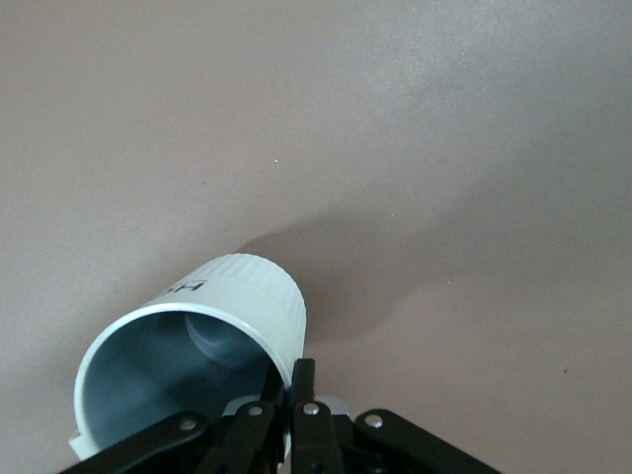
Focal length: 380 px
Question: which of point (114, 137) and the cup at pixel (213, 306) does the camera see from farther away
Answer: point (114, 137)

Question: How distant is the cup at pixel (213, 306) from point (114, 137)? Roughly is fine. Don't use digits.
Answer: one hundred seventy-two millimetres

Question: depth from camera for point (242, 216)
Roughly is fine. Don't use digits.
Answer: two hundred fifty-five millimetres

